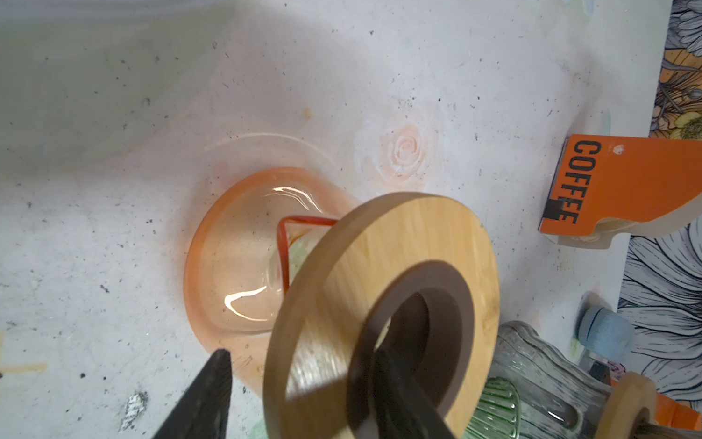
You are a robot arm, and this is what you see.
Nearer to camera: pixel (x=223, y=328), or pixel (x=13, y=305)?
Answer: pixel (x=13, y=305)
Nearer to camera: pixel (x=279, y=416), or pixel (x=614, y=64)?
Answer: pixel (x=279, y=416)
Nearer to camera: pixel (x=372, y=175), or pixel (x=590, y=317)?
Answer: pixel (x=372, y=175)
